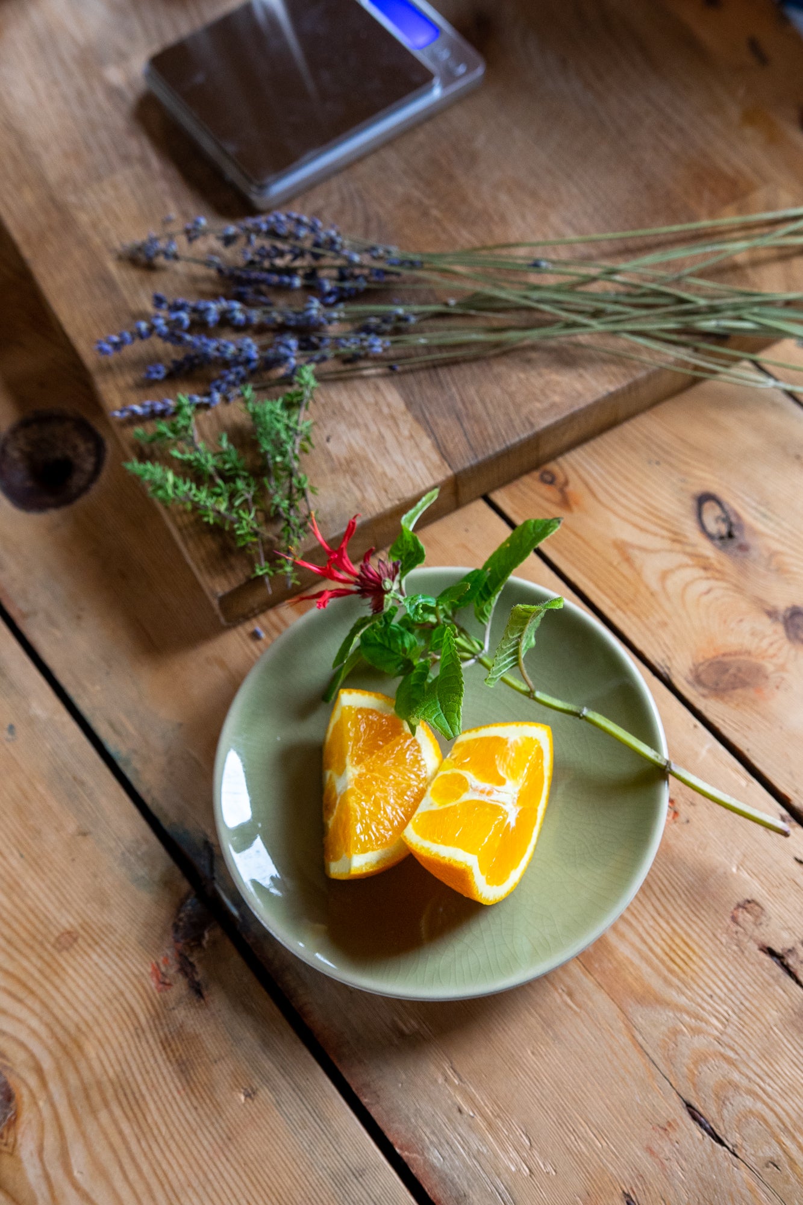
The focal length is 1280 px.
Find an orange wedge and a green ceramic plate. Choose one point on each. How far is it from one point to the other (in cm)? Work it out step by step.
Orange wedge: pixel (371, 783), depth ~ 45.3 cm
Green ceramic plate: pixel (406, 898), depth ~ 45.8 cm
Gap in the image plane ~ 4.3 cm
Depth gap = 45.8 - 45.3 = 0.5 cm
Straight-line distance = sqrt(gap in the image plane**2 + depth gap**2) = sqrt(4.3**2 + 0.5**2) = 4.3 cm
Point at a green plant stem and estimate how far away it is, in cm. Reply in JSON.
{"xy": [622, 738], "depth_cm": 46.1}
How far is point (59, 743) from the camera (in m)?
0.52
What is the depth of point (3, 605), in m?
0.55
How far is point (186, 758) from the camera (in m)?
0.52
